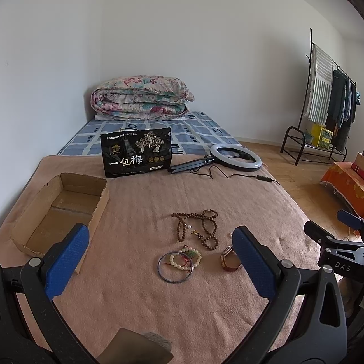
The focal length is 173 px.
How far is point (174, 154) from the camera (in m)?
0.718
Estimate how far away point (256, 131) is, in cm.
183.6
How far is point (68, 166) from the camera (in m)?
0.599
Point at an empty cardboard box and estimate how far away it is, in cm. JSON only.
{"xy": [60, 214], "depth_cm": 39.7}
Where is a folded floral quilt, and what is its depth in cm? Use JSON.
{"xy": [142, 97], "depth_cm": 113.6}
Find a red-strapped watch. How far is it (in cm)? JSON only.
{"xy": [228, 259], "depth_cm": 32.7}
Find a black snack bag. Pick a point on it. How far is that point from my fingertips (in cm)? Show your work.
Where the fingertips would meet: pixel (159, 221), depth ≈ 13.1 cm
Black snack bag: pixel (137, 155), depth ≈ 56.8 cm
Ahead = object depth - fingertip depth = 56.8 - 13.1 = 43.7 cm
Right of the fingertips ≈ -7.3 cm
Down from the fingertips ≈ -10.4 cm
Distance = √(ahead² + right² + down²) = √(43.7² + (-7.3)² + (-10.4)²) = 45.5 cm
